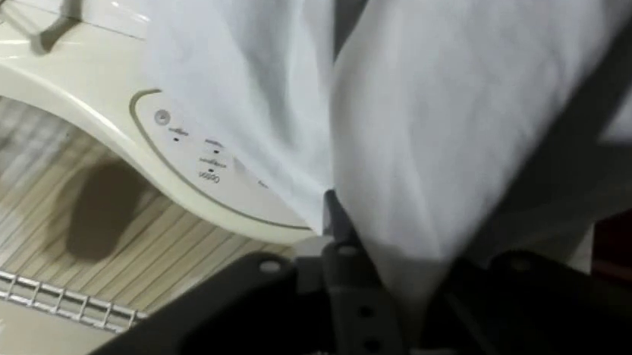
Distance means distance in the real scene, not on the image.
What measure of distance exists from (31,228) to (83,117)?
38.6 cm

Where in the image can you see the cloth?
[416, 69]

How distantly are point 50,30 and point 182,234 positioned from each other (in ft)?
1.467

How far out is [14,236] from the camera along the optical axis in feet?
2.982

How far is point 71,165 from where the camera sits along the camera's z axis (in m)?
0.934

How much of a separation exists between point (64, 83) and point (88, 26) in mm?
71

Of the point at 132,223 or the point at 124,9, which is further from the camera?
the point at 132,223

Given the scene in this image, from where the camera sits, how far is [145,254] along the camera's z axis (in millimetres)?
947

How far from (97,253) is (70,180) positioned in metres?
0.137

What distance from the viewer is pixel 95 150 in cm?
94.4

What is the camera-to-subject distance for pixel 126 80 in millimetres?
624

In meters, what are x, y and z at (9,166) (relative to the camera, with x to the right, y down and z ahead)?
(-0.530, -0.018, 0.915)

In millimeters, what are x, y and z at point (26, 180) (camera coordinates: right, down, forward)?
(-501, 5, 919)

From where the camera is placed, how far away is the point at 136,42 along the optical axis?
62.7 centimetres

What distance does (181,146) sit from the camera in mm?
631

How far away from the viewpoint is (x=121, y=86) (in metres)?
0.623

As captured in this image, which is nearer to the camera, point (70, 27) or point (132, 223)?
point (70, 27)
